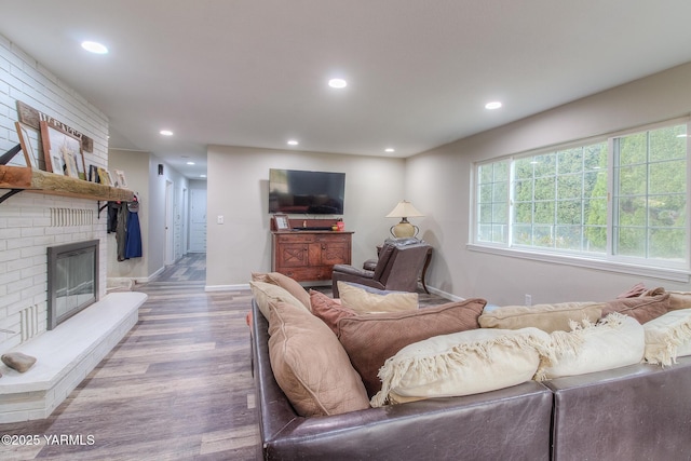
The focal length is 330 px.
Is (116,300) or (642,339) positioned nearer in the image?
(642,339)

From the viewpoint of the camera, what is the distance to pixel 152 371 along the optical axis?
2473 mm

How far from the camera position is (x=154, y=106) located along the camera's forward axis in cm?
331

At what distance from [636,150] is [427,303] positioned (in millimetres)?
2747

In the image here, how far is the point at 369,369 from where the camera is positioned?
103cm

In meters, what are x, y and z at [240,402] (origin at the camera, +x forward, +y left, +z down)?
(2.12, 0.67, 1.09)

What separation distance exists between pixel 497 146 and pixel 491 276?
62.1 inches

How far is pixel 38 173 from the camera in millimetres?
1969

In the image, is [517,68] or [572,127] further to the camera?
[572,127]

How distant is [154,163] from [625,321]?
675 centimetres

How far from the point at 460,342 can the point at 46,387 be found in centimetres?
225

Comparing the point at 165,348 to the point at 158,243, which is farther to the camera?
the point at 158,243

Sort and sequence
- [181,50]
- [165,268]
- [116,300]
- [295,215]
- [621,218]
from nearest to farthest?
1. [181,50]
2. [621,218]
3. [116,300]
4. [295,215]
5. [165,268]

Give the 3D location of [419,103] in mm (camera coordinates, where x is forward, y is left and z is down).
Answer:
(3174, -706, -1216)

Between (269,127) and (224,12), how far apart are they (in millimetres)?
2276

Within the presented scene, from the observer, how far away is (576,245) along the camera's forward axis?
3242 millimetres

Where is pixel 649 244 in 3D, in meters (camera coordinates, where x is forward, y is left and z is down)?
(2.63, -2.41, 0.11)

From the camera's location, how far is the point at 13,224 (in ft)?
7.16

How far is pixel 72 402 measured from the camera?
81.1 inches

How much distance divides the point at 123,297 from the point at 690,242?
5.02m

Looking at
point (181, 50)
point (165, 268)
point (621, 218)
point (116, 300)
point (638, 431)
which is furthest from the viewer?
point (165, 268)

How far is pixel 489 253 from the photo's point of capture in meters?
4.11

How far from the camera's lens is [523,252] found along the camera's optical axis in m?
3.66
